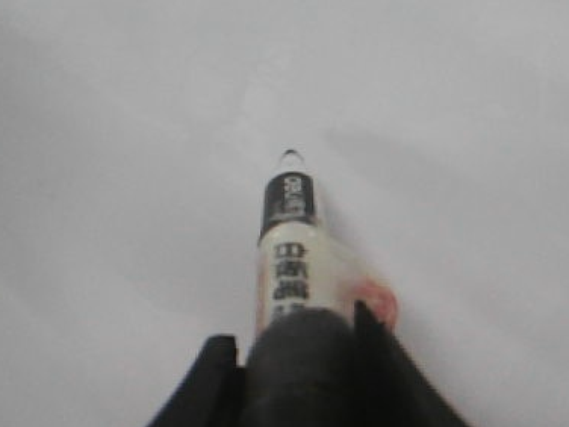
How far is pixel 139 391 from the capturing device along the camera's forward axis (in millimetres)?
303

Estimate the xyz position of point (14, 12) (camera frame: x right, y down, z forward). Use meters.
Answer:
(-0.119, -0.088, 0.327)

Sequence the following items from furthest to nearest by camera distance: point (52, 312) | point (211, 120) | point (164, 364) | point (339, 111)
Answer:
point (52, 312), point (164, 364), point (211, 120), point (339, 111)

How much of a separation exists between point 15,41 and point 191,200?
4.76 inches

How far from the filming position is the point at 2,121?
342 millimetres

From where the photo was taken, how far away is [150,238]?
0.969 feet

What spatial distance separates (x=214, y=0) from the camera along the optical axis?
0.27m

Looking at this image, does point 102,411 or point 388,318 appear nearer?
point 388,318

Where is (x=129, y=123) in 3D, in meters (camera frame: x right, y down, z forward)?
(-0.061, -0.036, 0.294)

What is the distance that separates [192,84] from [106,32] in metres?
0.05

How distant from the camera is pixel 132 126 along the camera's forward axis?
29.3 centimetres

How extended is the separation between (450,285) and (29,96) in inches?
8.14

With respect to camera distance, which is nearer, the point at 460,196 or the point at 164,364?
the point at 460,196

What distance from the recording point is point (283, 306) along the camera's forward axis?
134 millimetres

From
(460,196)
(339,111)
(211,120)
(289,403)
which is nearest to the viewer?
(289,403)

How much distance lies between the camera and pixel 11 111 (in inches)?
13.29

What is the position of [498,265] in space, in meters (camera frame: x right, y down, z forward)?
(0.062, 0.015, 0.215)

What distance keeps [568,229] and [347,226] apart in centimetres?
6.9

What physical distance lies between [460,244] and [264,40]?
0.10 metres

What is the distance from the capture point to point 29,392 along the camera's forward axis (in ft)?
1.13

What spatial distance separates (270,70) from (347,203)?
0.05 metres

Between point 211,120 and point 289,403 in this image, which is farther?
point 211,120

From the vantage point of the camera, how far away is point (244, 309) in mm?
273
